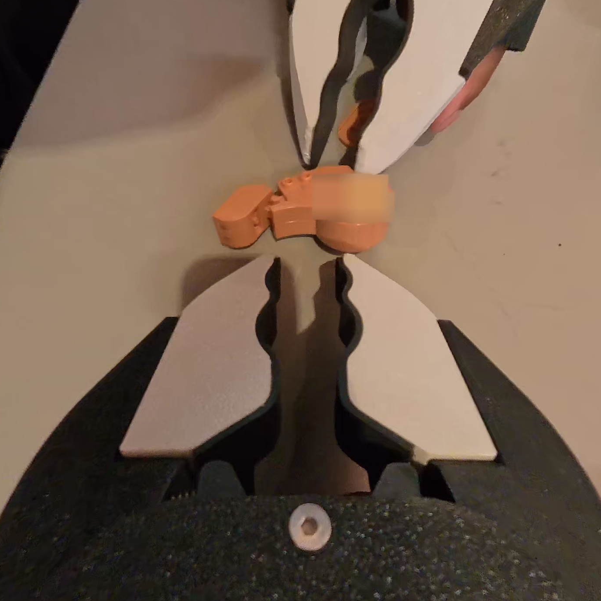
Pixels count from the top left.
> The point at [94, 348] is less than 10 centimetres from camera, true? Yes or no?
no
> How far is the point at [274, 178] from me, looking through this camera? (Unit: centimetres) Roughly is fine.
The camera is 16 centimetres from the point at [274, 178].
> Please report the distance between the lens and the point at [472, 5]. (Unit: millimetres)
It's roughly 105 millimetres from the lens.
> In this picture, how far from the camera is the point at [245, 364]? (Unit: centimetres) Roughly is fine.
Roughly 8 centimetres.
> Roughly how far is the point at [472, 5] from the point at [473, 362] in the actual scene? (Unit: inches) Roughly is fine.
I'd say 4 inches.
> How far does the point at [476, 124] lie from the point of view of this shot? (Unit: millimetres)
About 176 millimetres.
